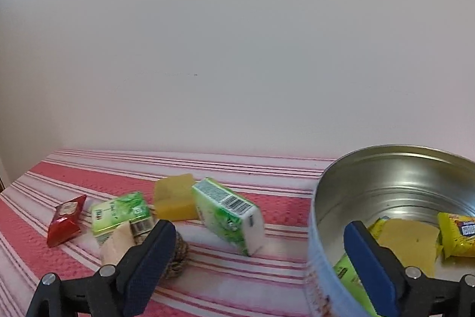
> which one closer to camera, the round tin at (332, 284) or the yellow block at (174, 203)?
Pretty sure it's the round tin.
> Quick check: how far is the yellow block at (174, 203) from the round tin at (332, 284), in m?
roughly 0.178 m
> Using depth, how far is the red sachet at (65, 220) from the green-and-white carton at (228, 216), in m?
Roughly 0.192 m in a straight line.
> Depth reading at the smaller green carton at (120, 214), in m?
I'd say 0.201 m.
